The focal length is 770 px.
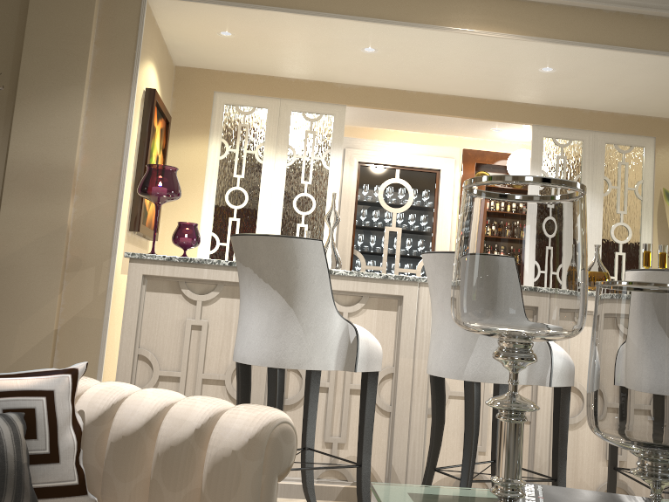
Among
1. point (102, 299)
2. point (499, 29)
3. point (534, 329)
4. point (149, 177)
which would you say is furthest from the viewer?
point (499, 29)

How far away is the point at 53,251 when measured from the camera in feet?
11.0

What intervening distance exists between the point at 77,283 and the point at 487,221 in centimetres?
245

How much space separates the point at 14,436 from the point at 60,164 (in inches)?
91.2

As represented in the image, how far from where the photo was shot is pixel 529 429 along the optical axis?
3102 millimetres

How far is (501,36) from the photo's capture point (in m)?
3.62

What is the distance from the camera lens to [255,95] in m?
4.61

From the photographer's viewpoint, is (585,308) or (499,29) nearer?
(585,308)

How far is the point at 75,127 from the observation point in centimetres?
338

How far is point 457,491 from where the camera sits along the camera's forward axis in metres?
7.36

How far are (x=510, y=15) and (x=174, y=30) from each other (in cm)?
171

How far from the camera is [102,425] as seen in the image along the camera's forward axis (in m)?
1.47

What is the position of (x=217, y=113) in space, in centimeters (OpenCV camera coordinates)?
(-70, -82, 459)

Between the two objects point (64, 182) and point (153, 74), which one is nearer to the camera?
point (64, 182)

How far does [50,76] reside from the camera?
3.38 m

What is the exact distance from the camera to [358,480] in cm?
259

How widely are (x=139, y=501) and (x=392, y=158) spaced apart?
4.98m

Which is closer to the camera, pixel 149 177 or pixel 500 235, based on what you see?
pixel 500 235

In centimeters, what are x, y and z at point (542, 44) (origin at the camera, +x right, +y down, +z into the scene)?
(101, -100, 368)

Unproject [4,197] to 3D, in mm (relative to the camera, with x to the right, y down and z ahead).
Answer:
(-1413, -230, 3337)

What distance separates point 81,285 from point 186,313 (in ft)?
2.14

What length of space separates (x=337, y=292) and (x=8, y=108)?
170 cm

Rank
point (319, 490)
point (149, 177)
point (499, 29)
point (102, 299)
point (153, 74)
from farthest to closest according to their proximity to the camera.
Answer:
1. point (153, 74)
2. point (499, 29)
3. point (102, 299)
4. point (149, 177)
5. point (319, 490)
